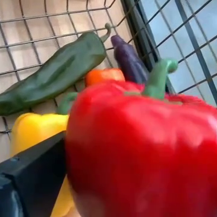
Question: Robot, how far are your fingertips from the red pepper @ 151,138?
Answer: It measures 3.5 cm.

